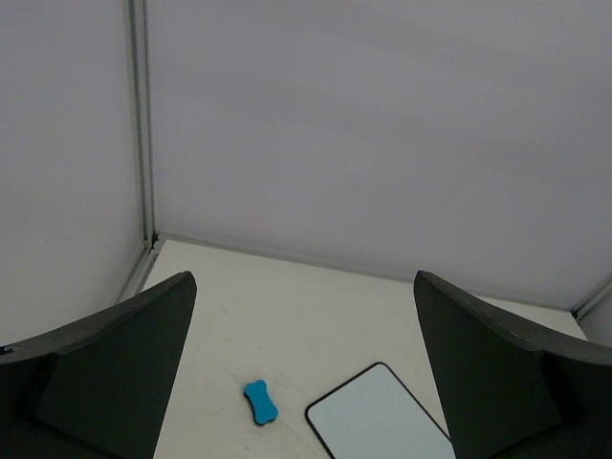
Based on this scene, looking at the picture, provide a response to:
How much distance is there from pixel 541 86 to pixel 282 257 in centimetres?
65.5

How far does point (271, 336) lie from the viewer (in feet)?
2.481

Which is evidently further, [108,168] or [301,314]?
[301,314]

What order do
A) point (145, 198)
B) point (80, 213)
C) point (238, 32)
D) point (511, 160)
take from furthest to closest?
point (145, 198), point (511, 160), point (238, 32), point (80, 213)

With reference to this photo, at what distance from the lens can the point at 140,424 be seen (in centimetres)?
10.1

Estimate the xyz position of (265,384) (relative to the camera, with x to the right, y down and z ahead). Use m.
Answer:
(-0.075, 0.262, 0.655)

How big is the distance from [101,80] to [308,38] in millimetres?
340

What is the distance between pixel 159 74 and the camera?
689mm

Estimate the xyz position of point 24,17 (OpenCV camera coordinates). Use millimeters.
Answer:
(-301, -231, 395)

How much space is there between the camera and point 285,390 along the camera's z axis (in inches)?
26.56

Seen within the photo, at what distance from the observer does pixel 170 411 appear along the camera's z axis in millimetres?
607

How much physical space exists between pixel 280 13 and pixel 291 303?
56.1cm

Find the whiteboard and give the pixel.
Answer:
(382, 421)

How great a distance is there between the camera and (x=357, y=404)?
680 mm

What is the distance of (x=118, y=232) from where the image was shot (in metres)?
0.748

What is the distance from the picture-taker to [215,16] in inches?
24.47

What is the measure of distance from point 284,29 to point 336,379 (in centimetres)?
63.4

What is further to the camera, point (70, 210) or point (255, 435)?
point (255, 435)
